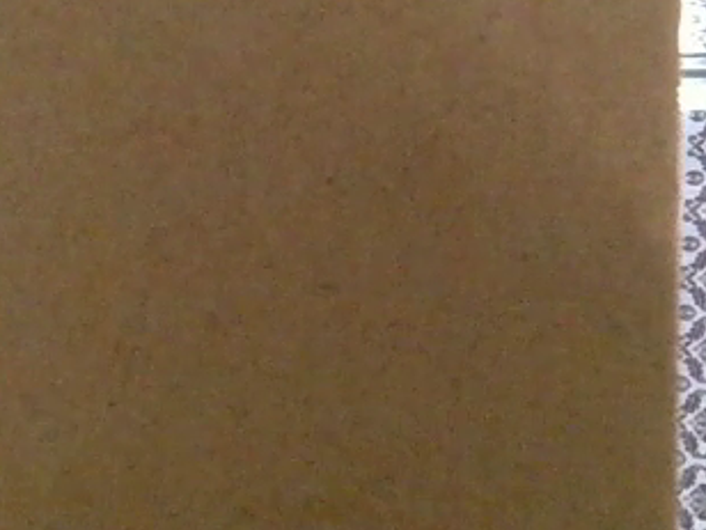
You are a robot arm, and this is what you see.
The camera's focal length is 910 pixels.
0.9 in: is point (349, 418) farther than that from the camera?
Yes
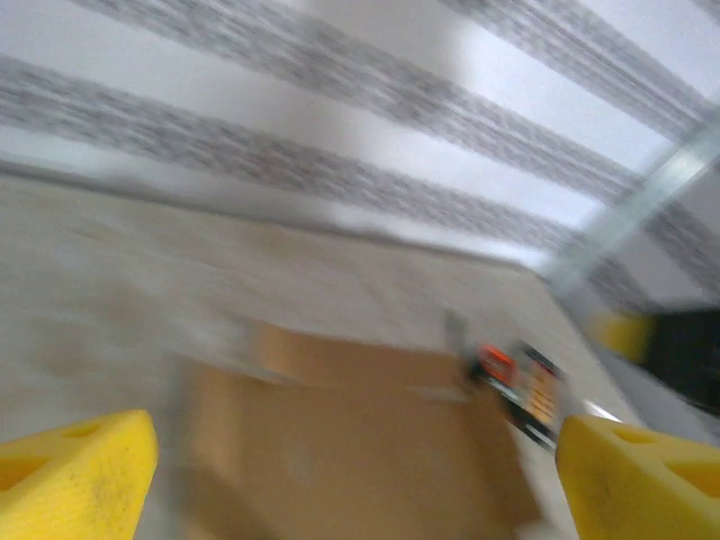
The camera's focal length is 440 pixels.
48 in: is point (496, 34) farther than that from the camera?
No
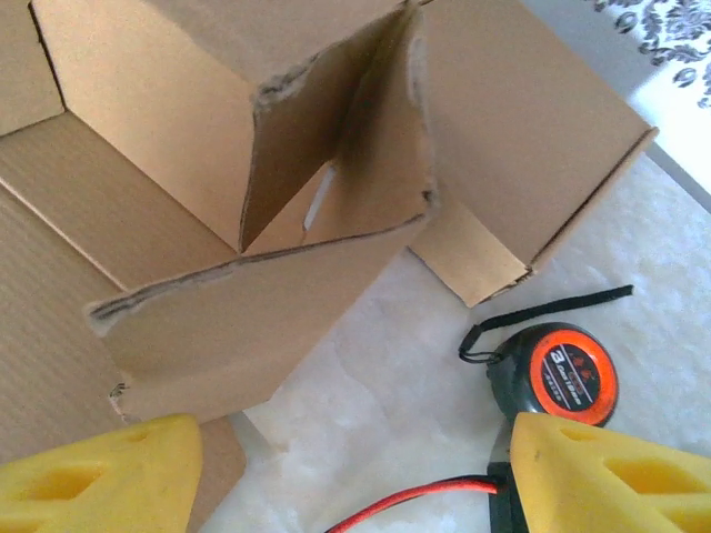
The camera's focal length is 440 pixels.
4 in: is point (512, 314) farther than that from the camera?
Yes
